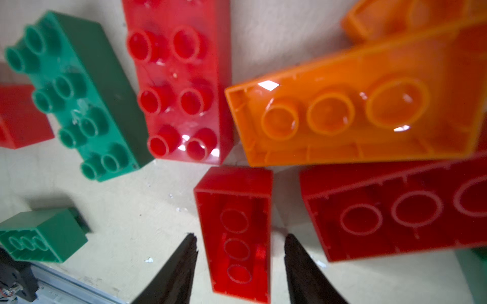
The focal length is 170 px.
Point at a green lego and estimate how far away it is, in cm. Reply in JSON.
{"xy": [63, 53], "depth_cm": 6.7}
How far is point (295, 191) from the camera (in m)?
0.087
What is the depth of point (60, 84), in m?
0.069
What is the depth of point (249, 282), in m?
0.086
